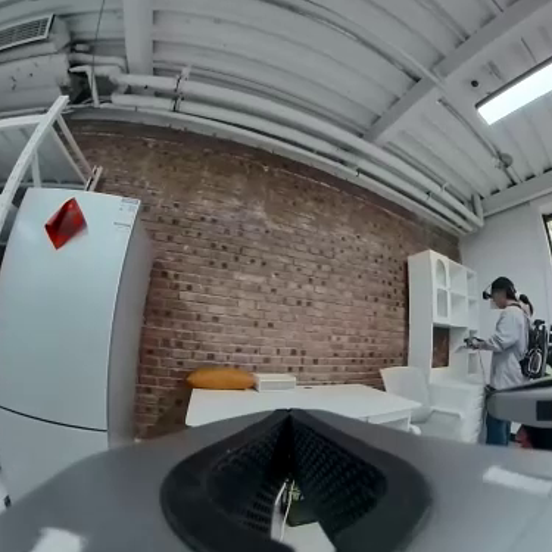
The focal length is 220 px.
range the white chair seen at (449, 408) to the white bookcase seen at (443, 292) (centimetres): 105.7
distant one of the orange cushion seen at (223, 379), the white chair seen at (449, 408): white chair
